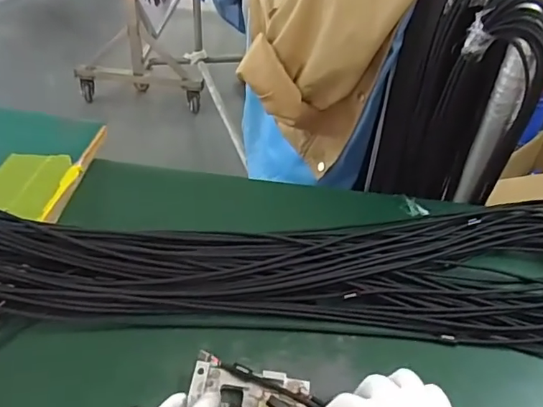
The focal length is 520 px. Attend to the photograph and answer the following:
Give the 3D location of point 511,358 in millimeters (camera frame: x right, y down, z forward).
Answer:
(228, 148, 489)

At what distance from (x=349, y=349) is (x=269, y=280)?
10.2cm

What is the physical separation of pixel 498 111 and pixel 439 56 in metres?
0.093

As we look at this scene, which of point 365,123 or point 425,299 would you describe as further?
point 365,123

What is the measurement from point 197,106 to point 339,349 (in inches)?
67.76

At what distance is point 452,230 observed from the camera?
0.586m

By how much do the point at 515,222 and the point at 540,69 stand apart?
177 millimetres

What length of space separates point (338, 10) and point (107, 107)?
156.5 centimetres

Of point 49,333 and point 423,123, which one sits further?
point 423,123

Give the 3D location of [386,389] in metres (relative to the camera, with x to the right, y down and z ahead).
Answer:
(0.085, 0.138, 0.383)

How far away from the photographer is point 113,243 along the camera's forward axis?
518mm

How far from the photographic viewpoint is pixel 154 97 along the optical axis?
7.075ft

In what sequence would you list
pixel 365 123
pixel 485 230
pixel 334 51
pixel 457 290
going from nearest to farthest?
1. pixel 457 290
2. pixel 485 230
3. pixel 334 51
4. pixel 365 123

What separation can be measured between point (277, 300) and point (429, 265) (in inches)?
6.83

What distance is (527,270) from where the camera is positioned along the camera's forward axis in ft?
1.847

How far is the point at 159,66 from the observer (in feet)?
6.766

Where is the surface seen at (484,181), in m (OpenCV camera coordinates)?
(0.262, -0.027, 0.630)

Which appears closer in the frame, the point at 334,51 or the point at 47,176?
the point at 47,176

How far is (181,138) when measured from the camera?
2017mm

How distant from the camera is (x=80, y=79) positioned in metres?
1.988

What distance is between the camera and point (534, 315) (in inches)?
20.04

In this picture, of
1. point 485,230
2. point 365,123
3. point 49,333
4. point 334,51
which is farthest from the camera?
point 365,123

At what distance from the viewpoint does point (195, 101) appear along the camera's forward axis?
2076mm
